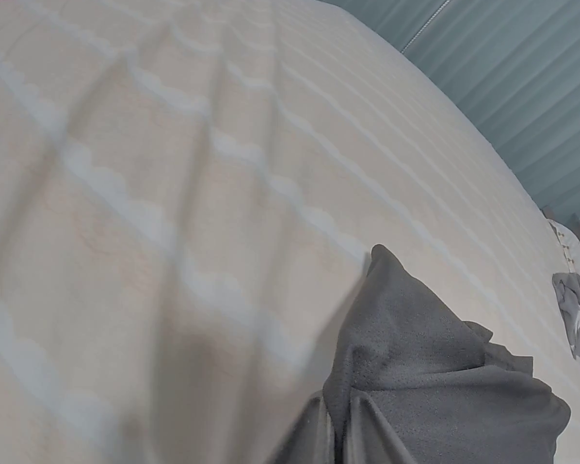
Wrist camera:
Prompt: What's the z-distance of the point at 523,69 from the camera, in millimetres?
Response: around 844 mm

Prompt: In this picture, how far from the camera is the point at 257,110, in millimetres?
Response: around 183 mm

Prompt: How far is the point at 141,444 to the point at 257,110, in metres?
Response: around 0.201 m

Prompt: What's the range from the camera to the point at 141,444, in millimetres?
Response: around 63 mm

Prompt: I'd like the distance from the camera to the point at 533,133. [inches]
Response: around 38.3 in

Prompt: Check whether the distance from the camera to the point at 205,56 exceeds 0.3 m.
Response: no

